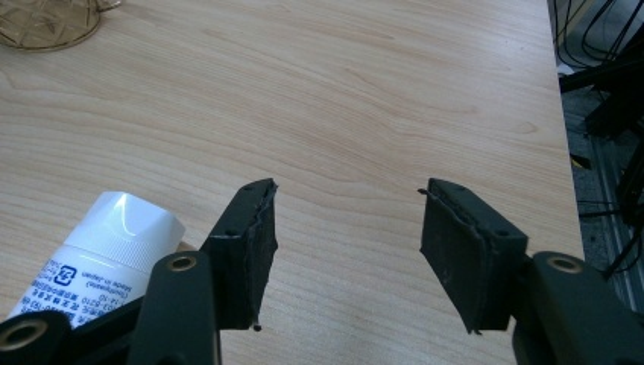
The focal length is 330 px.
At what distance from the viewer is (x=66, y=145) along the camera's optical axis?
0.18 m

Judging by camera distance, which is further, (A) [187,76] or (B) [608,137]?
(B) [608,137]

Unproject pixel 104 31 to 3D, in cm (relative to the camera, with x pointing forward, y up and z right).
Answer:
(24.5, 11.3, -16.3)

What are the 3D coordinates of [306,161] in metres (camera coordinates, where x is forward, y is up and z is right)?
(0.193, 0.012, -0.009)

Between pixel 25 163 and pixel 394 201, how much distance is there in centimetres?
20.1

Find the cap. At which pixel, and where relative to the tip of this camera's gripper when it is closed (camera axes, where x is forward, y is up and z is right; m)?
(125, 221), offset (0.011, -0.008, -0.082)

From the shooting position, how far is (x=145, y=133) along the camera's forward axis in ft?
0.64

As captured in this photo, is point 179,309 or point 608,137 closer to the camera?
point 179,309

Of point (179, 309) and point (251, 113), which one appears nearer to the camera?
point (179, 309)

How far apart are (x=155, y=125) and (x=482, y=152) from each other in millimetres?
204

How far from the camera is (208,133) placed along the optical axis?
0.653 feet

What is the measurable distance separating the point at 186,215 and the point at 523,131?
221 millimetres

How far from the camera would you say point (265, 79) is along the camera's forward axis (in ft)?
0.76

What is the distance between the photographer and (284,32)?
10.39 inches

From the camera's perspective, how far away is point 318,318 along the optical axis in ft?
0.48

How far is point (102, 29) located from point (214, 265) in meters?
0.26

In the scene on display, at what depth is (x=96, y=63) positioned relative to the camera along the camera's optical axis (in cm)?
22.5

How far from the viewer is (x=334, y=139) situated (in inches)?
8.09
